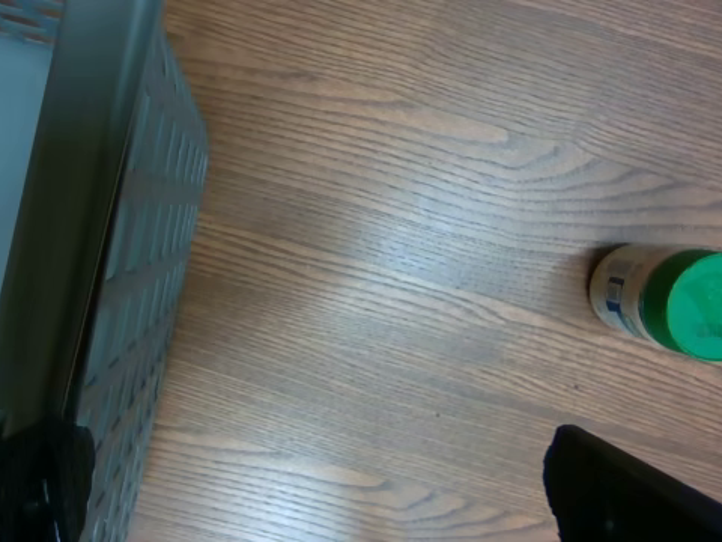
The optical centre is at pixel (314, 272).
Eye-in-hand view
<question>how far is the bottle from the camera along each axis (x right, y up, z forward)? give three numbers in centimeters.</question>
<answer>(22.1, -1.6, 28.6)</answer>
